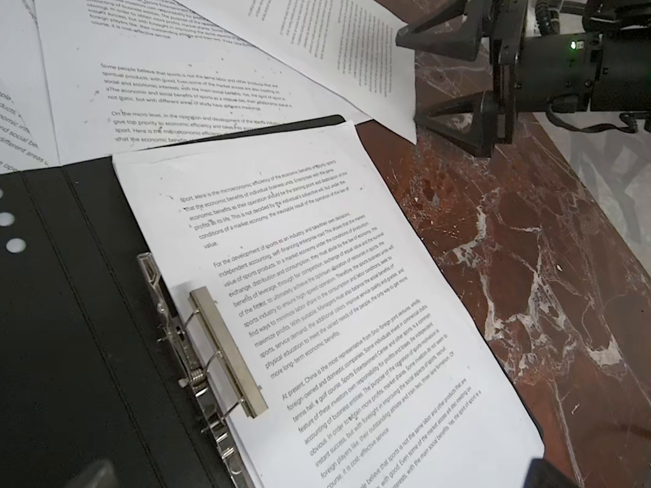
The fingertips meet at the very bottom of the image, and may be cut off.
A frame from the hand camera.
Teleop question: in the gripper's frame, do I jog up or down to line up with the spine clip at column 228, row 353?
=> down
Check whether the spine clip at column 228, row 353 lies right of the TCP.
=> No
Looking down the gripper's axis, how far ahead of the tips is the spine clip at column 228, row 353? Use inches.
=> 4.1
